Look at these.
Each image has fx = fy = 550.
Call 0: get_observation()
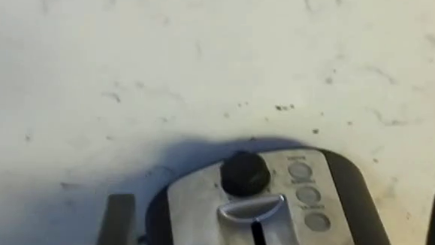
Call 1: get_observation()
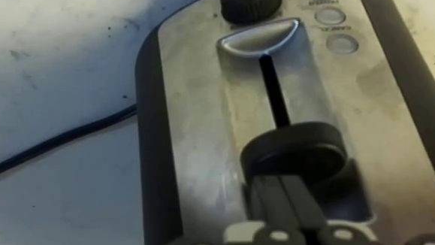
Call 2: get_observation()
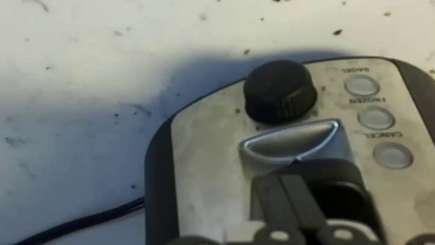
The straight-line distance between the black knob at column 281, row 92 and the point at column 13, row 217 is 0.184 metres.
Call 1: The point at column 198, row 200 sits 0.208 metres from the camera.
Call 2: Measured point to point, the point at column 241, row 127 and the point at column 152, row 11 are 0.064 metres apart.
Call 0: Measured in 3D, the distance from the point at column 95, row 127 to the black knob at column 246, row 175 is 0.096 metres.
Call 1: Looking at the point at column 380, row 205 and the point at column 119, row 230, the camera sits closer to the point at column 380, row 205.
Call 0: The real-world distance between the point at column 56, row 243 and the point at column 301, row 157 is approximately 0.188 metres.
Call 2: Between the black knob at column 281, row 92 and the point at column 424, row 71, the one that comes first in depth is the black knob at column 281, row 92.
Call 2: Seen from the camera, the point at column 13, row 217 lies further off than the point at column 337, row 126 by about 0.099 metres.
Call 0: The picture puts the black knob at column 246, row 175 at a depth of 0.329 metres.
